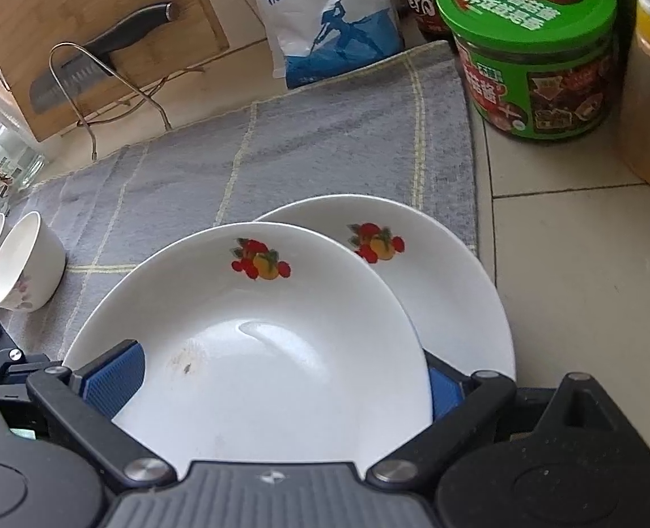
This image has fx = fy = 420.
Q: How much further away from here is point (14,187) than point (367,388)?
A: Roughly 44.9 cm.
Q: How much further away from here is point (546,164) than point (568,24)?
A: Roughly 6.0 cm.
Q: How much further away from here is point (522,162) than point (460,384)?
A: Roughly 11.7 cm.
